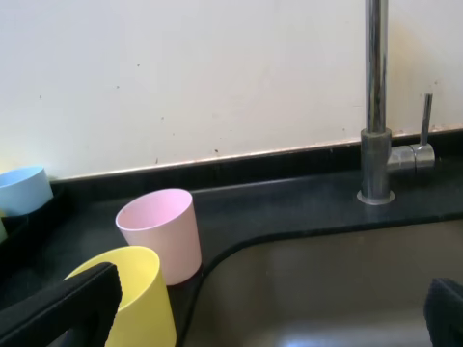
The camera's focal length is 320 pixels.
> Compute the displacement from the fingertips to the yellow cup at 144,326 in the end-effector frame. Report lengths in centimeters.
9.3 centimetres to the left, 12.4 centimetres down and 7.5 centimetres forward to reach the yellow cup at 144,326.
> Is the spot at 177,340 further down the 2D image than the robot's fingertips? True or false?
True.
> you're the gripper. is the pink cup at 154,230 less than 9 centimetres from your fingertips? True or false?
False.
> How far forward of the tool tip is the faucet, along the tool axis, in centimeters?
29.1 centimetres more.
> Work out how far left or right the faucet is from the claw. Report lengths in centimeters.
13.7 centimetres to the right, roughly.
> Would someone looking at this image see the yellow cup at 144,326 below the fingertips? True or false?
True.
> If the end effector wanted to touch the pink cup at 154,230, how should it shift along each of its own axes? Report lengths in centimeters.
In gripper coordinates, the offset from the fingertips to the pink cup at 154,230 is 11.4 centimetres to the left, 11.0 centimetres down and 16.6 centimetres forward.
